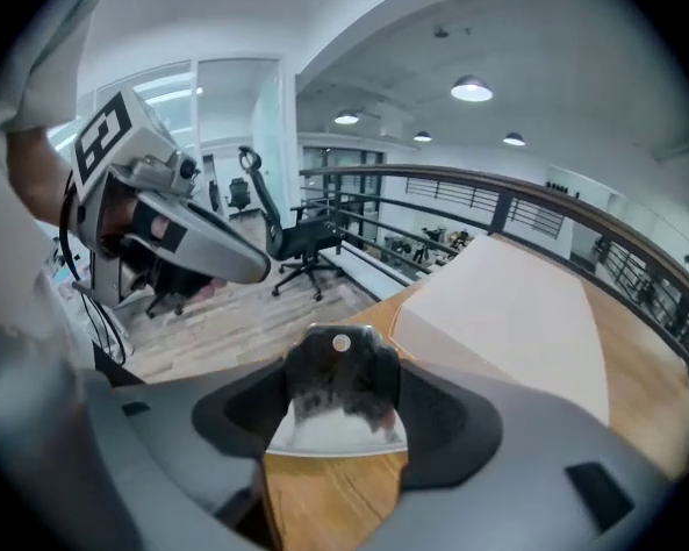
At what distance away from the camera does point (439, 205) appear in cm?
552.3

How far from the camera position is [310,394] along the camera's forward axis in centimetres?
7.6

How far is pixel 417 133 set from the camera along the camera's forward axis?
4.488 meters

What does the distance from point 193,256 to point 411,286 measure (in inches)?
11.06

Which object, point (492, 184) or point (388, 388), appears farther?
point (492, 184)

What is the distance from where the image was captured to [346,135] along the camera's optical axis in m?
3.953

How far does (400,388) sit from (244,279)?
0.114m

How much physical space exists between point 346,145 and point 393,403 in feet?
19.204

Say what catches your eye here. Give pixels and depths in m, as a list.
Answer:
- metal clip (342, 395): 0.076 m

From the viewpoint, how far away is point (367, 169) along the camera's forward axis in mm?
1110

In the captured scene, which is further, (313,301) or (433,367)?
(313,301)

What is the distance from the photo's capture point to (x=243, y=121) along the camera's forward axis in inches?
107.14

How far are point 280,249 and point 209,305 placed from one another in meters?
0.900

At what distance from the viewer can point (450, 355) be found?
136 mm

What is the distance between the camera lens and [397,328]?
18.2 centimetres

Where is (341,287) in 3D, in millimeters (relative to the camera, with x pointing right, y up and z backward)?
(-32, -114, -1614)

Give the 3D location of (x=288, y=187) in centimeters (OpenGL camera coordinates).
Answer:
(-66.5, 105.0, -191.0)

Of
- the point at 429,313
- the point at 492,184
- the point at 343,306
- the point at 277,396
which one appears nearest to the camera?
the point at 277,396
